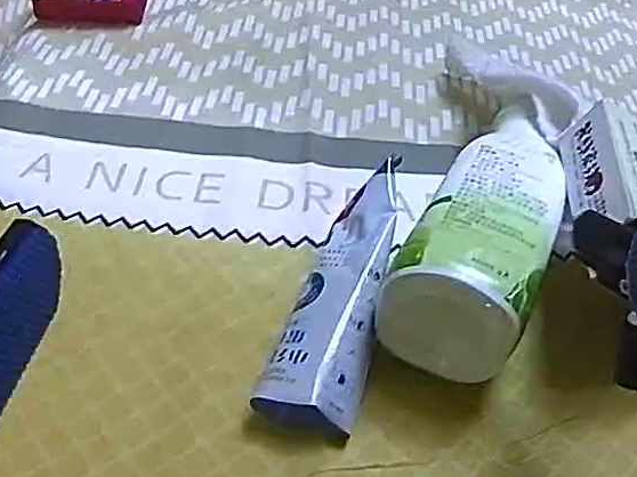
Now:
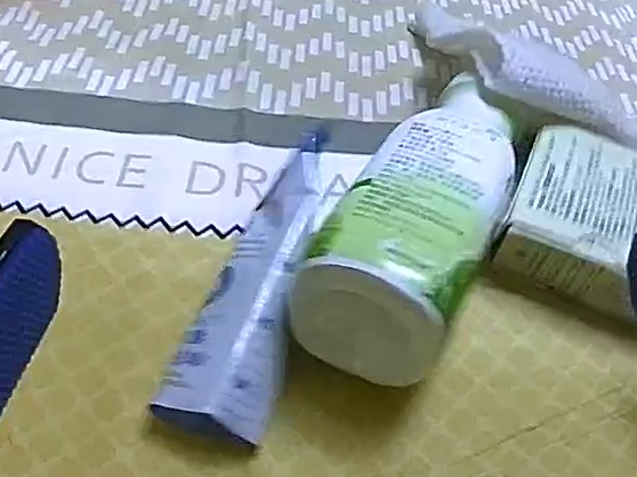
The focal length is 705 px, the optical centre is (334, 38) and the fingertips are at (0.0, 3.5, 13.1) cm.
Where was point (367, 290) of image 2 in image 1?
[454, 296]
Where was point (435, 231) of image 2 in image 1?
[510, 243]
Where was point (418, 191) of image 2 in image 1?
[492, 207]
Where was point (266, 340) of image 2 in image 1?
[358, 340]
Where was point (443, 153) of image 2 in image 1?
[511, 173]
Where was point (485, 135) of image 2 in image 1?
[544, 157]
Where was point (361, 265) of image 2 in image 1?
[450, 273]
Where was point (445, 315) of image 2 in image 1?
[522, 318]
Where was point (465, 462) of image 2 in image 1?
[515, 446]
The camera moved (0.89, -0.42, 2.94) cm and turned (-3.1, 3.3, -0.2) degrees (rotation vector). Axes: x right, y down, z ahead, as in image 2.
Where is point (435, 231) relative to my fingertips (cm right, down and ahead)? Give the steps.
In image 1: (510, 243)
Lens distortion: too large to triangulate
Estimated depth ≈ 21.5 cm
Right of the camera ≈ 3.2 cm
Down from the camera ≈ 6.1 cm
From the fingertips = (right, down, depth) - fingertips = (3.2, 6.1, 21.5) - (0.0, 3.5, 13.1) = (3.2, 2.6, 8.4) cm
Between the fingers? no
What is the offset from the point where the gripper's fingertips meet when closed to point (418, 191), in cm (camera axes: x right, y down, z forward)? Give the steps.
In image 1: (492, 207)
Lens distortion: too large to triangulate
Estimated depth ≈ 22.9 cm
Right of the camera = (x - centre x) · depth / focal length = (418 - 334) · 22.9 / 705 = 2.7 cm
Down from the camera = (y - centre y) · depth / focal length = (191 - 38) · 22.9 / 705 = 5.0 cm
From the fingertips = (right, down, depth) - fingertips = (2.7, 5.0, 22.9) - (0.0, 3.5, 13.1) = (2.7, 1.5, 9.8) cm
Between the fingers? no
